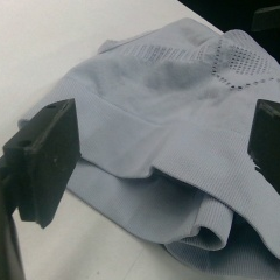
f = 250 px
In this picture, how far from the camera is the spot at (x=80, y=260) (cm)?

The spot at (x=80, y=260) sits about 16.6 cm away.

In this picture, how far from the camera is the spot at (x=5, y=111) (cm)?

The spot at (x=5, y=111) sits about 21.2 cm away.

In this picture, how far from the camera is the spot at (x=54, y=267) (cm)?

The spot at (x=54, y=267) sits about 15.8 cm away.

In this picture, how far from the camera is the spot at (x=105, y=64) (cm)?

The spot at (x=105, y=64) sits about 22.9 cm away.

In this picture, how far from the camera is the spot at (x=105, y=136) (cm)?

The spot at (x=105, y=136) sits about 21.4 cm away.

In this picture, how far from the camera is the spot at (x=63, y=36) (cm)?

The spot at (x=63, y=36) sits about 29.7 cm away.

